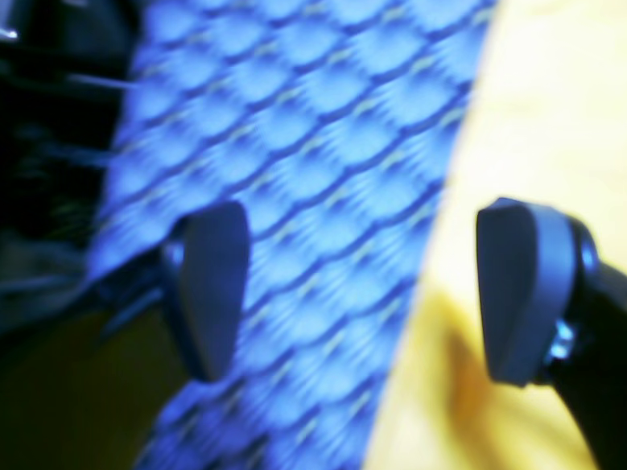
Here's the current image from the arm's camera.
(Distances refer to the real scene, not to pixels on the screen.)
(1) Point x=459, y=165 to point x=150, y=128, how far?
Solution: 16.0 cm
(2) Give the depth of point x=485, y=124 relative to the camera.
Solution: 16.9 cm
(3) What is the depth value of point x=292, y=370?
Solution: 19.7 cm
(4) does point x=150, y=128 exceed 30 cm in distance from the camera
Solution: no
